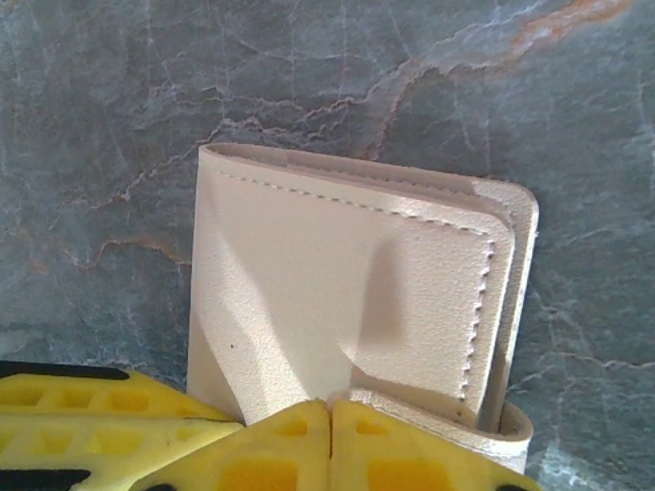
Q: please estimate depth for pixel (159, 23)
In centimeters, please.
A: 14.6 cm
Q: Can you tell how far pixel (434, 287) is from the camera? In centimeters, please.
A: 8.7 cm
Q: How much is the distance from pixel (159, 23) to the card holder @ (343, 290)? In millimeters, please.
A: 101 mm
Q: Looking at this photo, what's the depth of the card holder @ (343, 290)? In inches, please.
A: 3.8 in
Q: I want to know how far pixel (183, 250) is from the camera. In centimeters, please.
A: 15.2 cm
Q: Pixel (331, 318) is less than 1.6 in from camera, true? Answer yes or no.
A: no
